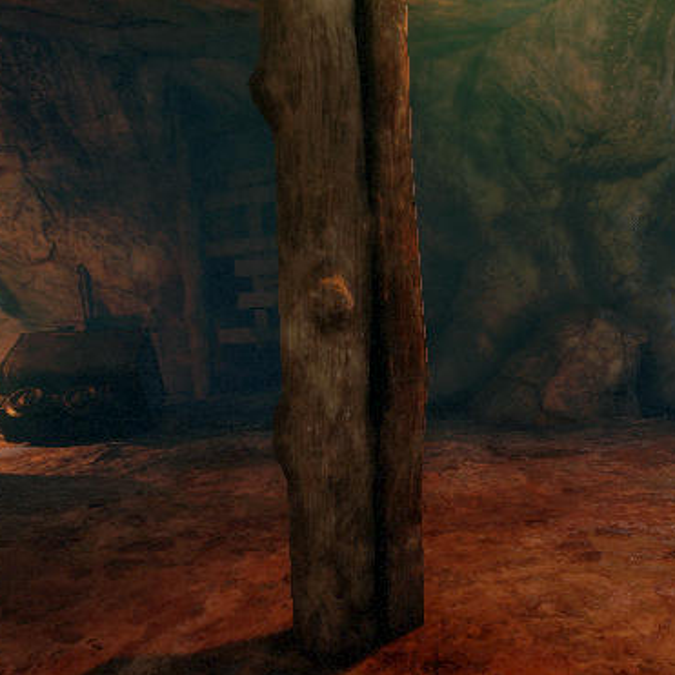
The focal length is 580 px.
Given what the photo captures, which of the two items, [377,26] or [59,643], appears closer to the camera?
[377,26]

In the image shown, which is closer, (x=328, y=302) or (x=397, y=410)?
(x=328, y=302)

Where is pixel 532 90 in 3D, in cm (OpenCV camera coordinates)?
(249, -303, 760)

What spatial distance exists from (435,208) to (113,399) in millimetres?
5650

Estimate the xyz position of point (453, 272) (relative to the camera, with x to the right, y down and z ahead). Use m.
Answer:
(1.92, -0.99, 9.48)

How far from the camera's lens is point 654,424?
5.83m

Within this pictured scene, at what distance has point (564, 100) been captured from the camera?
290 inches

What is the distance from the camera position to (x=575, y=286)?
8356 mm

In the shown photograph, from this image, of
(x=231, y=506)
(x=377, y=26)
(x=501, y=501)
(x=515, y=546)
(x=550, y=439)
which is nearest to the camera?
(x=377, y=26)

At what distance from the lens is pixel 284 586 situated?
280 cm

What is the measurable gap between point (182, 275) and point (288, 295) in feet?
25.7

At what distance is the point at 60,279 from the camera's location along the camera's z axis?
412 inches

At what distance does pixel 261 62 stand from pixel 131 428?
601cm

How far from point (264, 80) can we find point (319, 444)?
1.24m

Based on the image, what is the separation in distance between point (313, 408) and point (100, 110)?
912cm

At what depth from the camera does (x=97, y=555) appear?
3405 millimetres

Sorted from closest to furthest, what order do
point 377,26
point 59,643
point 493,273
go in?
point 377,26, point 59,643, point 493,273

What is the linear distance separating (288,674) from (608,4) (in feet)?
24.7

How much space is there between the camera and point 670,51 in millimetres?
6829

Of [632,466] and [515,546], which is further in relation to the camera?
[632,466]

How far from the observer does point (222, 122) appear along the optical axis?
9.17 metres

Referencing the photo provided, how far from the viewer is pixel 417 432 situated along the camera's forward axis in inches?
90.1

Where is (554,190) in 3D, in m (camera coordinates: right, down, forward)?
(3.07, -2.01, 8.26)
